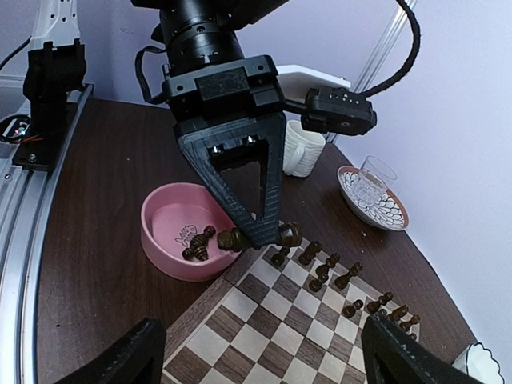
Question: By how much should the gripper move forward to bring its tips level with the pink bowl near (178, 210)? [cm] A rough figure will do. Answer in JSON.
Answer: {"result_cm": 24}

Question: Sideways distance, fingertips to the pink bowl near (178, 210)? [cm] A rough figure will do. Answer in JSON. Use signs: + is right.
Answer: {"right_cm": -11}

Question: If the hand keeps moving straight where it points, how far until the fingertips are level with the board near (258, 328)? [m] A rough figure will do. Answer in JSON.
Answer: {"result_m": 0.11}

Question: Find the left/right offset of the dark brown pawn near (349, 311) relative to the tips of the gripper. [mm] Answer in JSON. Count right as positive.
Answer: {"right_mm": 108}

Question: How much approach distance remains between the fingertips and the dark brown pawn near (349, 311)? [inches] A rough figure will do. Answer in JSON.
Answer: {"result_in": 6}

